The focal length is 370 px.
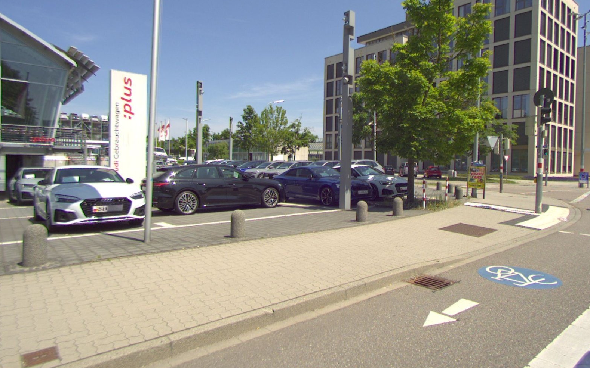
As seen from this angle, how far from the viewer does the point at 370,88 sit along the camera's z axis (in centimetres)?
1252

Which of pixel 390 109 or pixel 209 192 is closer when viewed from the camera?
pixel 209 192

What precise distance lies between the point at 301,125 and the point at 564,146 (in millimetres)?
40570

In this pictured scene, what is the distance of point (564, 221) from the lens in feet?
31.6

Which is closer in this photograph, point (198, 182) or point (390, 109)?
point (198, 182)

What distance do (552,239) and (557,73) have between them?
187 feet

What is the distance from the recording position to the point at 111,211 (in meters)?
7.89

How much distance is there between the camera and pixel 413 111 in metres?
10.2

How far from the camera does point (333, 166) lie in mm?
14610

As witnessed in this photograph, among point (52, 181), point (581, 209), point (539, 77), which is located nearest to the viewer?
point (52, 181)

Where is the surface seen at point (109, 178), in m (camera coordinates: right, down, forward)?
(-4.53, -0.14, 9.16)

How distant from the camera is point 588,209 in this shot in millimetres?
12178

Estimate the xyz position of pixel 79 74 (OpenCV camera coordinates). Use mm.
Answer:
(-13830, -6819, 23842)

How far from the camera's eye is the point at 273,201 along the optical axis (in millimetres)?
12543

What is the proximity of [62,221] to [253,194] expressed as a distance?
5.70 meters

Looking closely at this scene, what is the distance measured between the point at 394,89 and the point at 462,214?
12.7 ft

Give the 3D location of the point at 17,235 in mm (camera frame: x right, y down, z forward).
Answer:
(-5342, 944, 7292)

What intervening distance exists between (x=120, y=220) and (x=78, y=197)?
93cm

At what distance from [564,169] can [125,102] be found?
61.6 meters

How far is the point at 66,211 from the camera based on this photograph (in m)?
7.24

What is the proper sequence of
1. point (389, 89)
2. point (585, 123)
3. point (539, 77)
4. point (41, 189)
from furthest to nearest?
1. point (585, 123)
2. point (539, 77)
3. point (389, 89)
4. point (41, 189)

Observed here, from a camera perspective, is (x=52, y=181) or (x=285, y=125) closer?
(x=52, y=181)

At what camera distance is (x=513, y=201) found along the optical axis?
1360 centimetres
